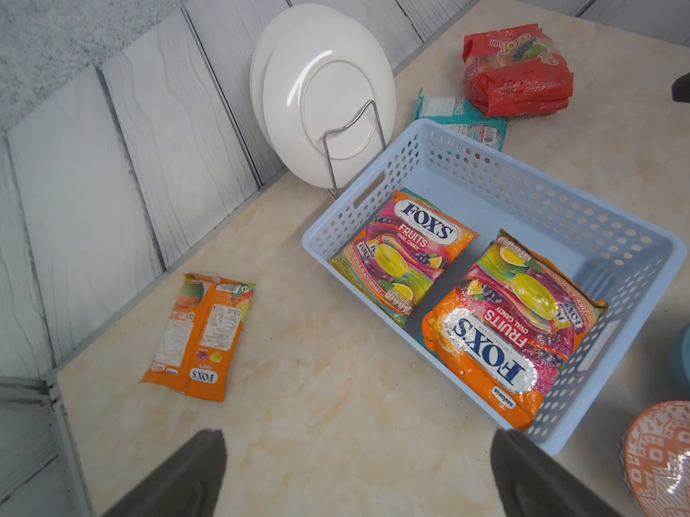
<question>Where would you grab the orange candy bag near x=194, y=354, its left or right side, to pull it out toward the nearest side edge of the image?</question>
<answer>Left</answer>
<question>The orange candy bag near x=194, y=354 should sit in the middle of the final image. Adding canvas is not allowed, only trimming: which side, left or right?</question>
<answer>Right</answer>
